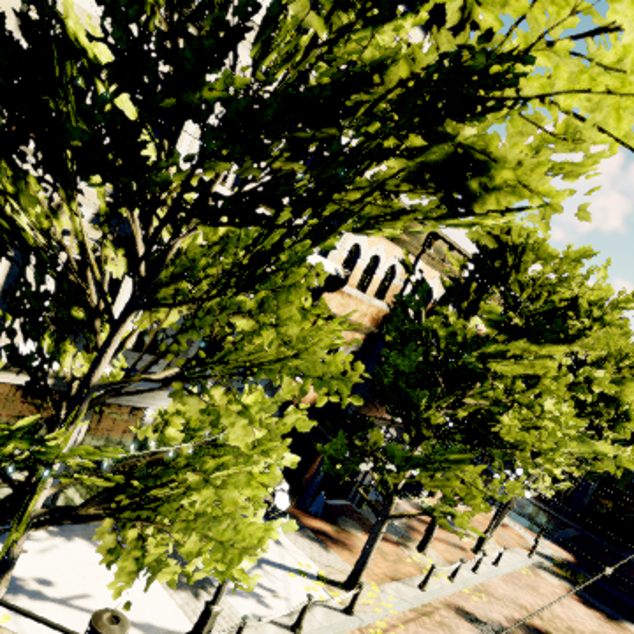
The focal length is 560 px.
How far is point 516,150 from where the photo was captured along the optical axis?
4.97 m

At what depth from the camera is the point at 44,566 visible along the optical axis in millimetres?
10060

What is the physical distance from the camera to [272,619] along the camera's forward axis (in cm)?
1056

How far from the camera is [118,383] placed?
275 inches

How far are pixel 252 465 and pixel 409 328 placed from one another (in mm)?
6640

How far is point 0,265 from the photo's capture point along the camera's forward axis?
9.33 m

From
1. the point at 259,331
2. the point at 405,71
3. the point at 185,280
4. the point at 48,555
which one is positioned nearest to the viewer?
the point at 405,71

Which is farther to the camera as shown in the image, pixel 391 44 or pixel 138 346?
pixel 138 346

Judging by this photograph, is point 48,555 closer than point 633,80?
No

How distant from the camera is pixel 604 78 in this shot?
4207 mm

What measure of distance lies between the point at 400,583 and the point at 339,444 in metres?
5.53

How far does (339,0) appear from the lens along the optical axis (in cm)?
467

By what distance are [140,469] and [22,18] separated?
5.54 meters

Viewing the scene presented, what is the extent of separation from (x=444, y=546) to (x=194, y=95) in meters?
19.7

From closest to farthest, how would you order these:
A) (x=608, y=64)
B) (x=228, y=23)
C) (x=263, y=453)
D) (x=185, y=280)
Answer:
(x=608, y=64) < (x=228, y=23) < (x=263, y=453) < (x=185, y=280)

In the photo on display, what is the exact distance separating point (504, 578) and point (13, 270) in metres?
19.2

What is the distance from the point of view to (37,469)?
547 centimetres

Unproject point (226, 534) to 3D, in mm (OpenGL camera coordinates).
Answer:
(-1008, -2416, -5962)

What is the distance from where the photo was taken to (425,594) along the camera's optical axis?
51.7 ft

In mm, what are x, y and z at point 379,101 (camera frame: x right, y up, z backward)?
(539, 1876, -5223)

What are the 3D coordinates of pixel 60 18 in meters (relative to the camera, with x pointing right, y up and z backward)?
(-3.17, 3.61, -7.19)

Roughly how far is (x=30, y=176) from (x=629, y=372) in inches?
844

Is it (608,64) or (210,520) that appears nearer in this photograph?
(608,64)
